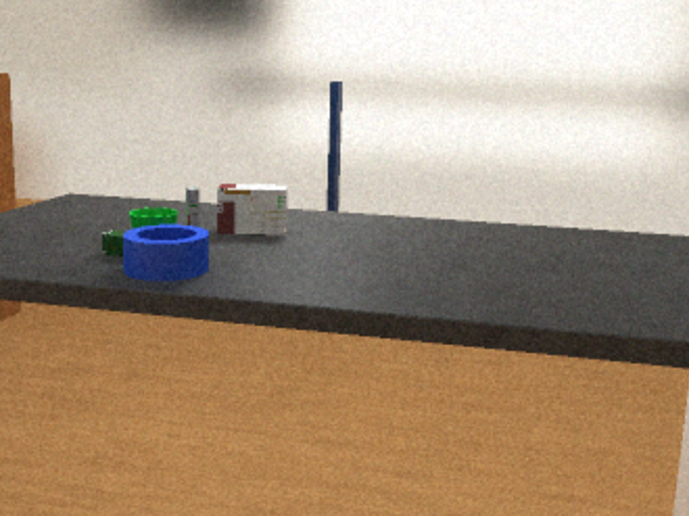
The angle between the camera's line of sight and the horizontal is 15°.
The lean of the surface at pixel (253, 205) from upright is 0°.
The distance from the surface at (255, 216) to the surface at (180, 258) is 26.8cm.
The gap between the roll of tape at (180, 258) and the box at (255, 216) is 15.9cm.
